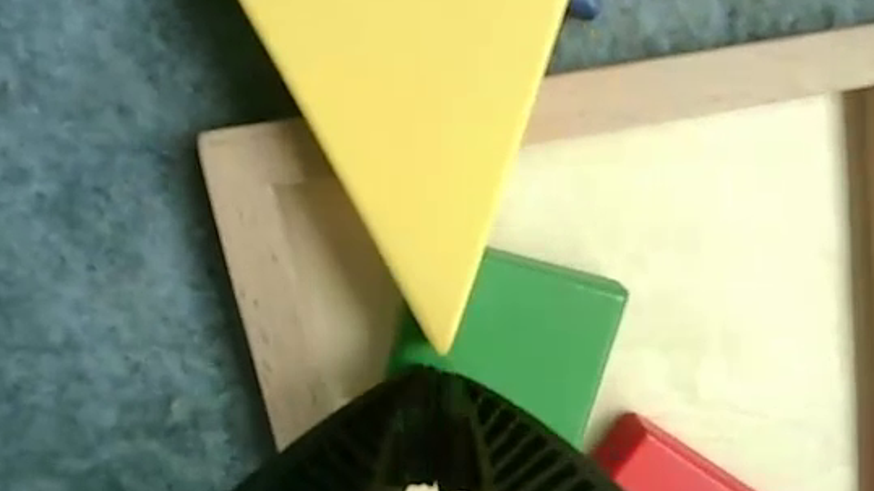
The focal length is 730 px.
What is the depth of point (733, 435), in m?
0.141
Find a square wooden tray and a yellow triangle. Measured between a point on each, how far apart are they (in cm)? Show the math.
Square wooden tray: at (260, 289), depth ≈ 11.4 cm
Yellow triangle: at (411, 59), depth ≈ 10.1 cm
Offset in the image plane ≈ 4.1 cm
Depth offset = 11.4 − 10.1 = 1.3 cm
Total distance = √(offset in the image plane² + depth offset²) = √(4.1² + 1.3²) = 4.3 cm
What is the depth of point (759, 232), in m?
0.133
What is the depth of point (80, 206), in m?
0.115
